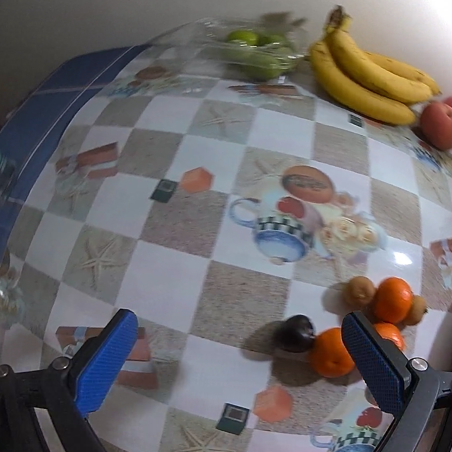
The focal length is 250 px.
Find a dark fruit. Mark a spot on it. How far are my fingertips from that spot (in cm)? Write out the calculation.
Where the fingertips would meet: at (237, 303), depth ≈ 13.1 cm
Dark fruit: at (296, 333), depth ≈ 15.1 cm
Ahead = object depth - fingertip depth = 15.1 - 13.1 = 2.0 cm
Right of the fingertips ≈ 3.9 cm
Down from the fingertips ≈ 2.8 cm
Straight-line distance = sqrt(ahead^2 + right^2 + down^2) = sqrt(2.0^2 + 3.9^2 + 2.8^2) = 5.2 cm
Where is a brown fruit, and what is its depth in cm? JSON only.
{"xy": [418, 304], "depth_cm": 15.8}
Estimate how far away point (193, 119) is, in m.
0.250
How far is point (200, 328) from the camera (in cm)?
17.5
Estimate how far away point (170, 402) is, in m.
0.152
